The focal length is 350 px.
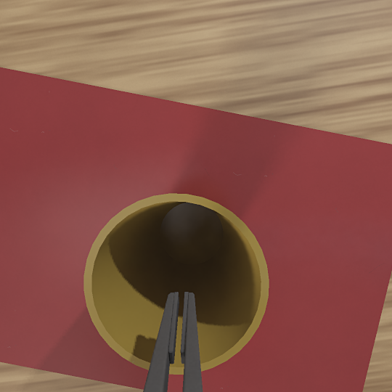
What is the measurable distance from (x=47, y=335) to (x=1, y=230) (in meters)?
0.08

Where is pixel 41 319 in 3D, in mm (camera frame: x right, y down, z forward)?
(-111, 89, 255)

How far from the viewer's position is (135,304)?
166 mm

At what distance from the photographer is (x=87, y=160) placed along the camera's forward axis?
0.804ft

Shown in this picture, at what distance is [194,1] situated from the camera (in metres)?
0.23

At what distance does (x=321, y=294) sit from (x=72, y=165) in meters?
0.20

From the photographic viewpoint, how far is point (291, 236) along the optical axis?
0.797 feet

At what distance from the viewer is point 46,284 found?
25.3 cm

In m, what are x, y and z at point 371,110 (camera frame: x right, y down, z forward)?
(0.119, -0.059, 0.234)

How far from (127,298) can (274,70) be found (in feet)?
0.57

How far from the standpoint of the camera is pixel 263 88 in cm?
23.7

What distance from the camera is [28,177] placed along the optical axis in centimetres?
24.8

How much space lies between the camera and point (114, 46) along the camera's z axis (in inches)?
9.39

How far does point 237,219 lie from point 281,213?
120 mm
